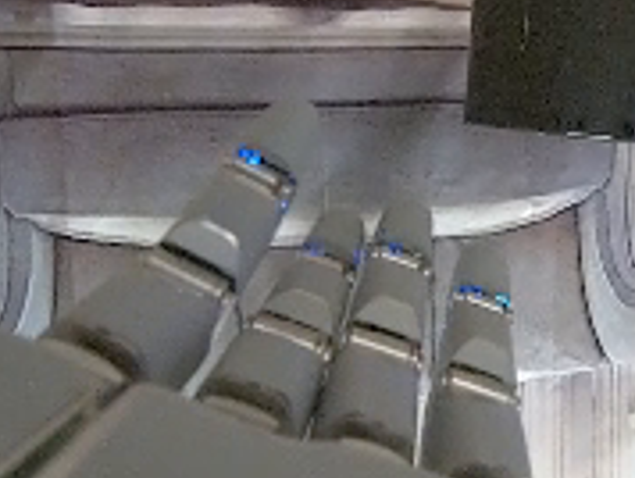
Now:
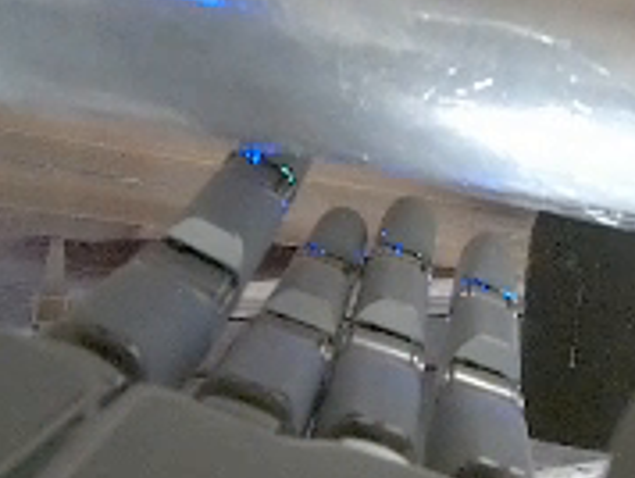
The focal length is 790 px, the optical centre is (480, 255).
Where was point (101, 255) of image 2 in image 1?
out of view
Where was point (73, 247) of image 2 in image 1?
out of view
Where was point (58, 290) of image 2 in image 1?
out of view
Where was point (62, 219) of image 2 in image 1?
out of view
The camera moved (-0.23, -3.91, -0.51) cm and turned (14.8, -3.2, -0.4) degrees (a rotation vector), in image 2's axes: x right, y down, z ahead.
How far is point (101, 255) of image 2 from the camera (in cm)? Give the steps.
Match in image 1: out of view, so can't triangulate
Estimated depth ≈ 70.9 cm
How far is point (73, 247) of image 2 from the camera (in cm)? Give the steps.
Match in image 1: out of view, so can't triangulate
Estimated depth ≈ 70.6 cm
